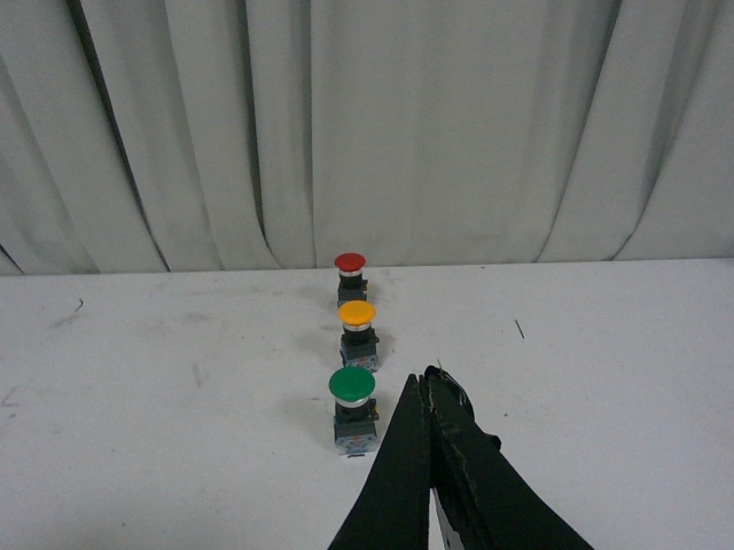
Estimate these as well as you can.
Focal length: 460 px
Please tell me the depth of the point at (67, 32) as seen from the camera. 19.9 inches.
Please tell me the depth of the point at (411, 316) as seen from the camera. 22.9 inches.
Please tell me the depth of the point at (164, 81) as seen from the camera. 20.8 inches.
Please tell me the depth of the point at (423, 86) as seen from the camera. 21.0 inches.
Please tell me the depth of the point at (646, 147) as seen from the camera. 22.7 inches.
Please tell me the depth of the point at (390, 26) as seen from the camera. 19.6 inches.
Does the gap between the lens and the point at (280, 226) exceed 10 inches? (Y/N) Y.
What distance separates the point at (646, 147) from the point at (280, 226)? 19.3 inches.
